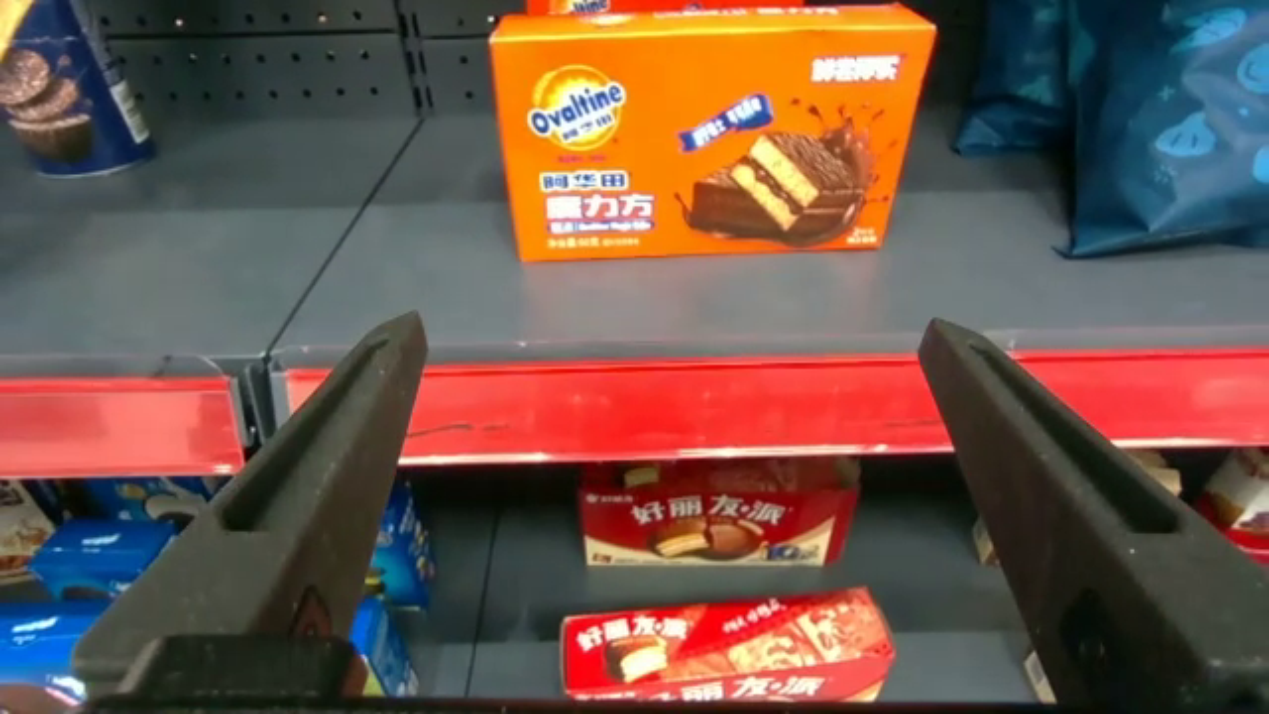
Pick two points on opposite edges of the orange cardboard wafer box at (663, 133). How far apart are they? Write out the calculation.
Real size ≈ 18.2 cm
Opposite edges: (503, 139), (911, 125)
Apparent size = sqrt((911 - 503)^2 + (139 - 125)^2) = 408 px
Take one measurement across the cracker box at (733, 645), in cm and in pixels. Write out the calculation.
Real size ≈ 25.2 cm
Opposite edges: (562, 645), (893, 645)
Apparent size = 893 - 562 = 331 px
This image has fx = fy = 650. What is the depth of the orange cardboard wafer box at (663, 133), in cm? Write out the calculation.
Depth = focal length * real size / apparent size = 650 * 18.2 / 408 = 29.0 cm
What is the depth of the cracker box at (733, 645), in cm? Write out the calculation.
Depth = focal length * real size / apparent size = 650 * 25.2 / 331 = 49.5 cm
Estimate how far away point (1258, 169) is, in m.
0.281
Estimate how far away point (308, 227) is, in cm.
35.3
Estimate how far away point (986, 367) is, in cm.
10.9
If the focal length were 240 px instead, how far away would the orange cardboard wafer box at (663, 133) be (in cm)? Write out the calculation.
Depth = focal length * real size / apparent size = 240 * 18.2 / 408 = 10.7 cm
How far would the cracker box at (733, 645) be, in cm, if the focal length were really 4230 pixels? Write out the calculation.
Depth = focal length * real size / apparent size = 4230 * 25.2 / 331 = 322.0 cm
